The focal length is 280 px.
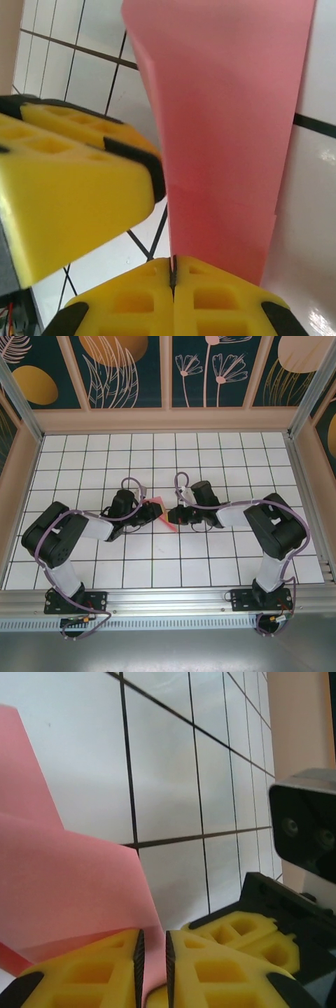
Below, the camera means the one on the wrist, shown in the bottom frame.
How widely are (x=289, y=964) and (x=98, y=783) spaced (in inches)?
4.60

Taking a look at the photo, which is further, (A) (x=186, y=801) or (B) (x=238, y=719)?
(B) (x=238, y=719)

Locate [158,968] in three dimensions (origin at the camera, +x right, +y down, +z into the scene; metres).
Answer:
(-0.004, 0.050, 0.106)

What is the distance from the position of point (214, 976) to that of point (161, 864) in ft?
0.39

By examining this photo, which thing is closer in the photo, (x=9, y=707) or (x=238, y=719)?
(x=9, y=707)

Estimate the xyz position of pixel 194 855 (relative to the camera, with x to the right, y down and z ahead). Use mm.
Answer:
(22, 13, 235)

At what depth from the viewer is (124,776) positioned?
0.16m

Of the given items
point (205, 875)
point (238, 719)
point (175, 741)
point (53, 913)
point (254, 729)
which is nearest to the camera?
point (53, 913)

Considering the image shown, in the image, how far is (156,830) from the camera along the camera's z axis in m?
0.19

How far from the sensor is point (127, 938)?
0.268ft

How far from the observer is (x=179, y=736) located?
0.739 ft

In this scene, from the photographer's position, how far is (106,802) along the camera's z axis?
0.480ft

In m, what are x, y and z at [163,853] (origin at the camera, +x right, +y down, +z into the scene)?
(-0.003, 0.009, 0.192)

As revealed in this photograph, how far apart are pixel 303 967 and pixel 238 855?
243mm

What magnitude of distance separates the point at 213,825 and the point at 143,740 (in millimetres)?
124

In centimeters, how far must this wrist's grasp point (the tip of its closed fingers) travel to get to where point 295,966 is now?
5.4

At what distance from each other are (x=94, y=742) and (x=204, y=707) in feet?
0.57

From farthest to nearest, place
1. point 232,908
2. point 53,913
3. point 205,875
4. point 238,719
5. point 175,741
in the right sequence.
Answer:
point 238,719
point 205,875
point 175,741
point 232,908
point 53,913

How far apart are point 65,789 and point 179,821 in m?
0.11

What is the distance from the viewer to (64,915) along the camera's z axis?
0.302 ft

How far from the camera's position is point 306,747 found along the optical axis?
2.025 ft

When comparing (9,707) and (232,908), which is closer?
(9,707)

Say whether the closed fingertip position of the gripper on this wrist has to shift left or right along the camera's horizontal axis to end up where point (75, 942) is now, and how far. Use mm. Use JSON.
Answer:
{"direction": "left", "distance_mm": 28}

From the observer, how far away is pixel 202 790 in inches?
10.10

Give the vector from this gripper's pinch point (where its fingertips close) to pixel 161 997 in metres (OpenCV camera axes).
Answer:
(0.002, 0.024, 0.010)

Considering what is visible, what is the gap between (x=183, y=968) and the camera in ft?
0.22

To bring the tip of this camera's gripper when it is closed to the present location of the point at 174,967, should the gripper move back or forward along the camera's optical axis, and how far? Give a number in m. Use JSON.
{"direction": "back", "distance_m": 0.023}
